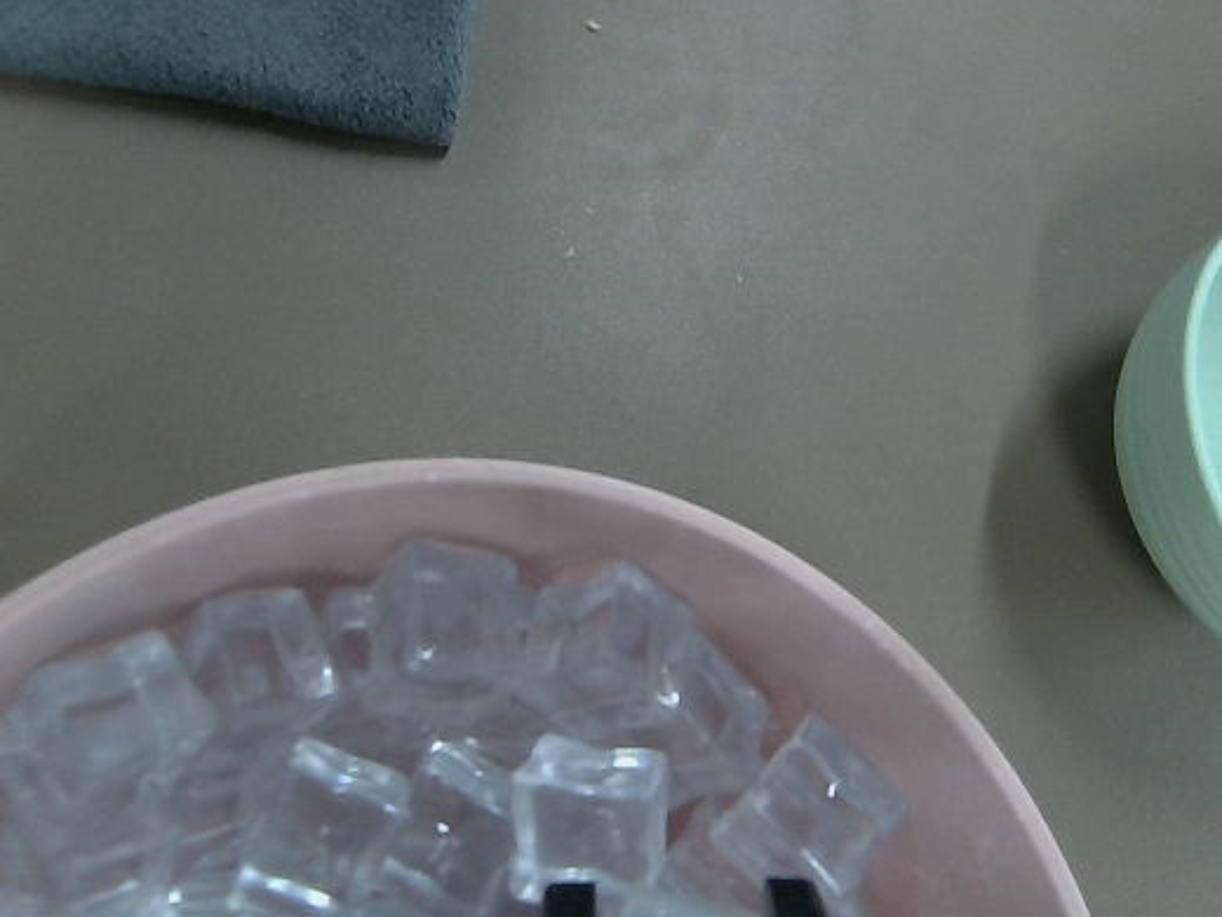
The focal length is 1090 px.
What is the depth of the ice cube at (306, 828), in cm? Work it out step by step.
Physical size ≈ 2.3 cm
Edges: (245, 823), (392, 837)
Apparent size = √((392 − 245)² + (837 − 823)²) = 148 px
Depth = focal length × physical size / apparent size = 1090 × 2.3 / 148 = 16.9 cm
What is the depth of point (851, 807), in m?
0.185
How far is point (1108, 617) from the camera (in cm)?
28.9
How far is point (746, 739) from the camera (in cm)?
18.6
